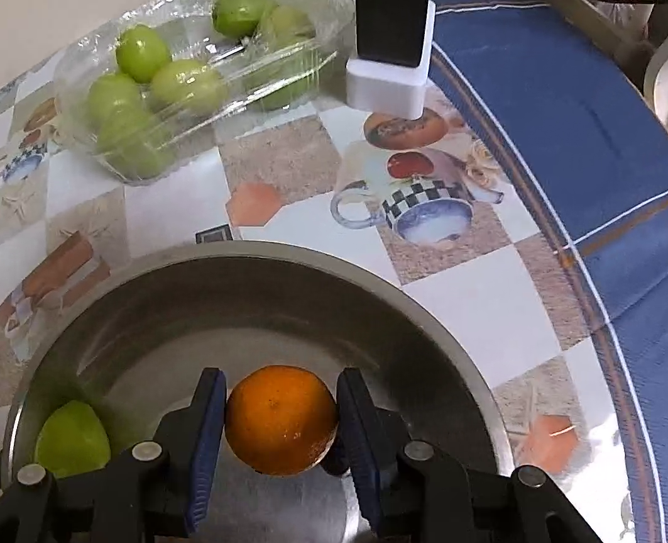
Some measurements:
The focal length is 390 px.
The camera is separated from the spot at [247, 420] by 11.4 cm.
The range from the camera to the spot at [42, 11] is 25.3 cm.
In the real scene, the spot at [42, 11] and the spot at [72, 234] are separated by 29.8 cm, point to point.
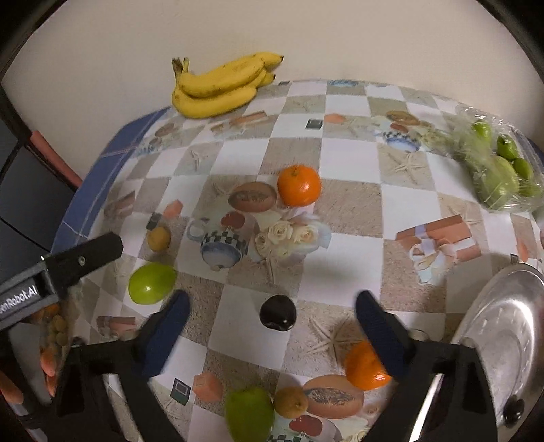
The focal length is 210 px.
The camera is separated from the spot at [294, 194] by 17.6 cm.
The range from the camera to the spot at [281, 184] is 18.1 cm.
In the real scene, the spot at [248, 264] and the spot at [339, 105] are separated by 26.0 cm, point to point.
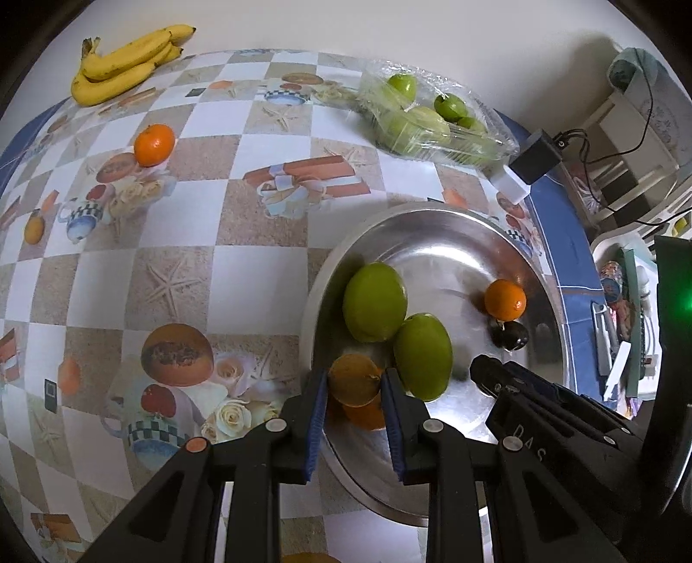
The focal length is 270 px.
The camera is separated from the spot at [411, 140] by 21.2 cm.
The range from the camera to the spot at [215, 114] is 19.6 cm.
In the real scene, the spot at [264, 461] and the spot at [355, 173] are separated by 22.3 cm, point to point.
